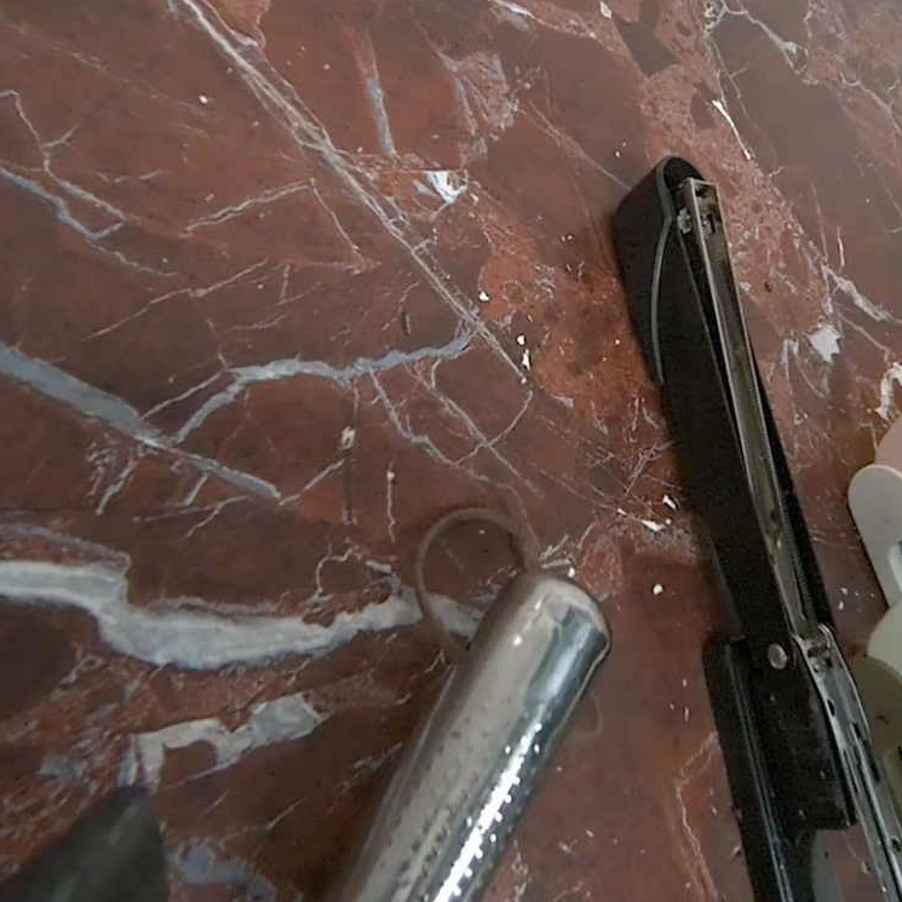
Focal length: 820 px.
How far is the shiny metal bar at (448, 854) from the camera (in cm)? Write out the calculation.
Real span ≈ 2.4 cm
Opposite edges: (374, 816), (492, 877)
Span in the image = sqrt((492 - 374)^2 + (877 - 816)^2) = 133 px
Depth = focal length * real span / span in the image = 820 * 2.4 / 133 = 14.8 cm
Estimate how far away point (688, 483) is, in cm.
25.5
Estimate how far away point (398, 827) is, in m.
0.15
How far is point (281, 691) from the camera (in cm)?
16.5
